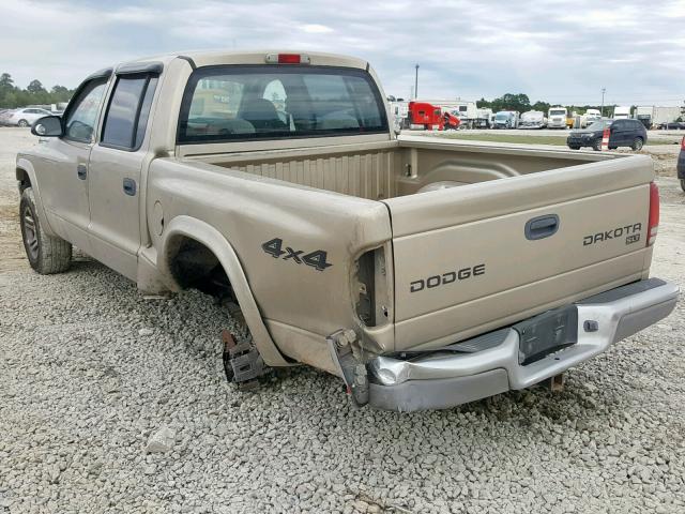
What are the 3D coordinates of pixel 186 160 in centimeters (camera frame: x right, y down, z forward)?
(-92, -57, 386)

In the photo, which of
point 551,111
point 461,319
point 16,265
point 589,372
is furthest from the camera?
point 551,111

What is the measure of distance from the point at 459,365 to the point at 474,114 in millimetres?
60769

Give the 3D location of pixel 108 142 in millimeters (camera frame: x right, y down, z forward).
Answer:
(-1623, -791, 4531)

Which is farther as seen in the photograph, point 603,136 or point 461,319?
point 603,136

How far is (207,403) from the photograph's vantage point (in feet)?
12.1

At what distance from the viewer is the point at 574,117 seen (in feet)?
193

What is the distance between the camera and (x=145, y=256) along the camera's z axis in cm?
400

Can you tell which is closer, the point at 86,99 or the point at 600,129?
the point at 86,99

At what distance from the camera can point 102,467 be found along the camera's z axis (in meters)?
3.08

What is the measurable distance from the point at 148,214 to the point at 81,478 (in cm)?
157

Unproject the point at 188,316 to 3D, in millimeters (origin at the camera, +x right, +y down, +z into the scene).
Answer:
(-1176, 455, 4996)

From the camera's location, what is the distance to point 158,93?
4051mm

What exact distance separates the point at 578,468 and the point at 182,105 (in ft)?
9.84

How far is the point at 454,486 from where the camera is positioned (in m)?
2.93

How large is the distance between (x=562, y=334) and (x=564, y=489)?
0.69m

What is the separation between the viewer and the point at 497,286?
9.43ft

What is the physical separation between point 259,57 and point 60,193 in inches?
83.0

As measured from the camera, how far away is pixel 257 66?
443 centimetres

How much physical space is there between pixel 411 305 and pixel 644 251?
1.69 m

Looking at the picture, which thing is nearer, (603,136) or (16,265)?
(16,265)

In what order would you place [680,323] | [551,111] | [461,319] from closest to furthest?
[461,319] < [680,323] < [551,111]

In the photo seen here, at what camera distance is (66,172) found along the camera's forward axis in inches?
201
